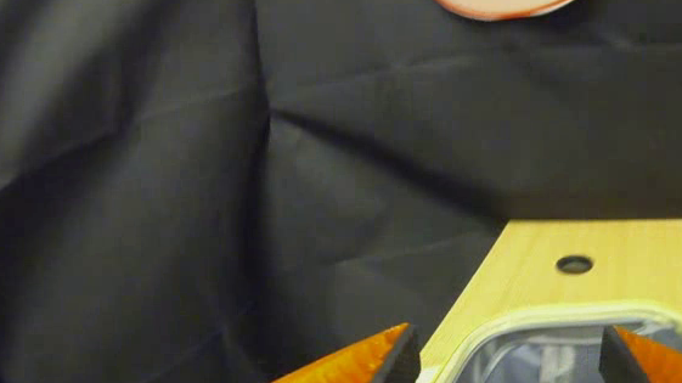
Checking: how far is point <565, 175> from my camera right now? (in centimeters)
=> Roughly 55.7 cm from the viewpoint.
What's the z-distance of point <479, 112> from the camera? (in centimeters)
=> 59.2 cm.
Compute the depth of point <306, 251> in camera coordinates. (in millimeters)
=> That's 812 mm.
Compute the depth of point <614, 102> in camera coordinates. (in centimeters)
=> It's roughly 44.2 cm from the lens.
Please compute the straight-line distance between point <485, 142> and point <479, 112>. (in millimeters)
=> Around 62 mm.
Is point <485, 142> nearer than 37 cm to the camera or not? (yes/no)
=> no
